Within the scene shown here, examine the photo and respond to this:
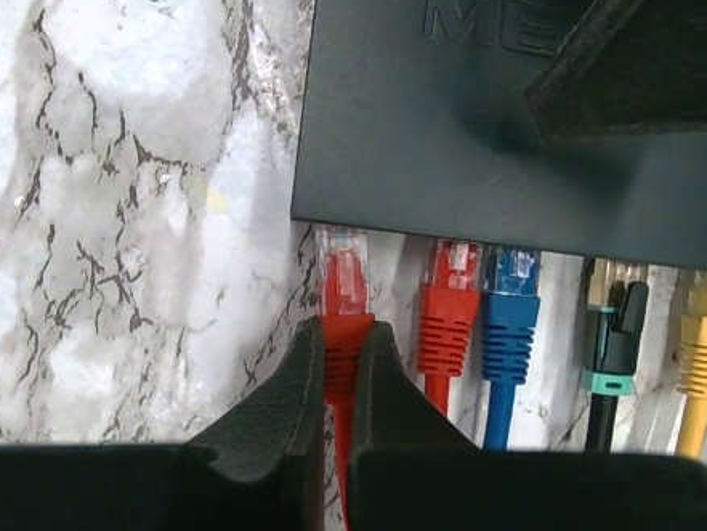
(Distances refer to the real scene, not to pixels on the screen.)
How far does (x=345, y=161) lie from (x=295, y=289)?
42mm

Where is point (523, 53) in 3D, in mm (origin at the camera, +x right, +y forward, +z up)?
(38, 139, 48)

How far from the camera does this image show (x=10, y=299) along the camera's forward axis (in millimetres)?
158

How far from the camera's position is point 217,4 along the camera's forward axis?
158mm

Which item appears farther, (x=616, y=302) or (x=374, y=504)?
(x=616, y=302)

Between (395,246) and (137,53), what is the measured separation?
81 mm

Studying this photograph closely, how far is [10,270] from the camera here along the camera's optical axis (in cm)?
15.8

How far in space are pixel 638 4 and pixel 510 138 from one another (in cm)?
5.1

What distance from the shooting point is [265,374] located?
0.542 feet

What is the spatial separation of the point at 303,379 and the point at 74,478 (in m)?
0.073

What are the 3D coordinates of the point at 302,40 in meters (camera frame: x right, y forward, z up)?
(-0.013, 0.160, 0.057)

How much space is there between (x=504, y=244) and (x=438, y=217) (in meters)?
0.017

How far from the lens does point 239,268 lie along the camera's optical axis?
0.163 m

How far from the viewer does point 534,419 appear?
0.172m

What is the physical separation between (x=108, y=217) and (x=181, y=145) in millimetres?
26

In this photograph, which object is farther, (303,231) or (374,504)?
(303,231)

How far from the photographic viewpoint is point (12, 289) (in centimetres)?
15.8

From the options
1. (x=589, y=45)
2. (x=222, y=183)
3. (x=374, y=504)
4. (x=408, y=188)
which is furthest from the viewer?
(x=222, y=183)

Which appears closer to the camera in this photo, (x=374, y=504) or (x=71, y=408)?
(x=374, y=504)

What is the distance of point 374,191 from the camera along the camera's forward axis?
138 millimetres

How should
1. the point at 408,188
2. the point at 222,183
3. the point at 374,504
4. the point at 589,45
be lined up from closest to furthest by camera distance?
the point at 374,504, the point at 589,45, the point at 408,188, the point at 222,183

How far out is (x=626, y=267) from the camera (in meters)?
0.155

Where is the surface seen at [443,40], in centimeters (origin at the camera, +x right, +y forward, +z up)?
(2.0, 13.7, 4.9)
